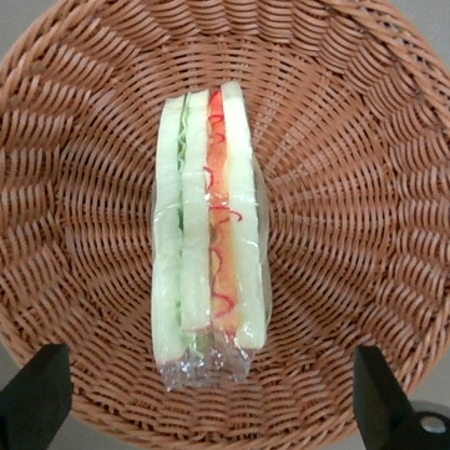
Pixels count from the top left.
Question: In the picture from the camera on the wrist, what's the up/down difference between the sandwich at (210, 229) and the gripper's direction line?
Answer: up: 0.028 meters

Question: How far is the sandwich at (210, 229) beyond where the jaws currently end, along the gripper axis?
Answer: 0.062 meters

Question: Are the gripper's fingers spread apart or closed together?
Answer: Spread apart

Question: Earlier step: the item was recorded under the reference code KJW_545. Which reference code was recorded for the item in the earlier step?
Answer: KJW_545

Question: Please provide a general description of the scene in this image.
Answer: A sandwich in clear plastic wrapping lies inside a round, brown woven basket. The dark tips of a gripper are visible at the lower left and lower right, and a grey surface shows beyond the rim of the basket.

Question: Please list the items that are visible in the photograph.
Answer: A wrapped sandwich, a woven basket and two dark gripper fingers are visible on or above a grey surface.

